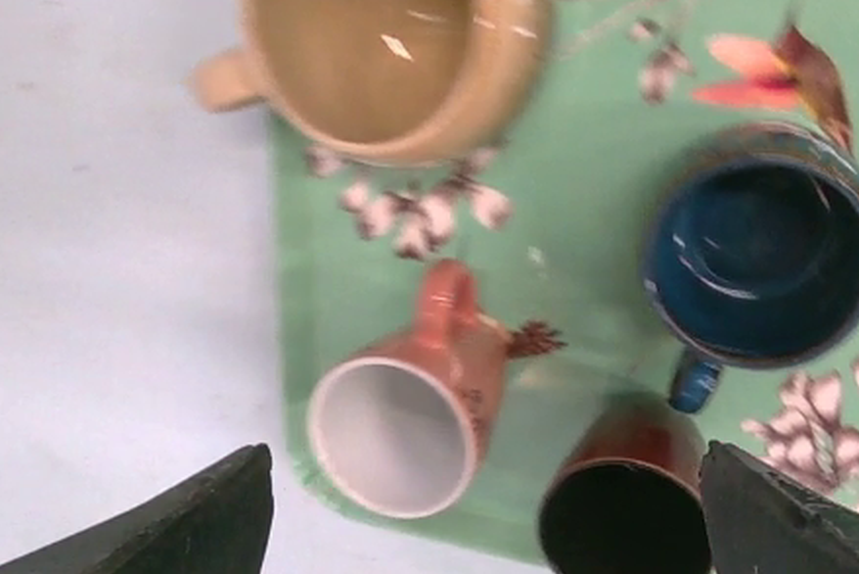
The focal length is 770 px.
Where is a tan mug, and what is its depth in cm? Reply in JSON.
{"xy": [382, 10], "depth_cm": 30.6}
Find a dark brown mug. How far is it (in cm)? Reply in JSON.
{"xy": [627, 520], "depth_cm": 32.4}
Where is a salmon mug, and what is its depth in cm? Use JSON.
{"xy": [402, 424], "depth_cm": 32.8}
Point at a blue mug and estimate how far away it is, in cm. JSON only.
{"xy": [764, 253], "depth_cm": 31.2}
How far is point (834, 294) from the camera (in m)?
0.28
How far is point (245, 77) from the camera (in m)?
0.27
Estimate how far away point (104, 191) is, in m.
0.40
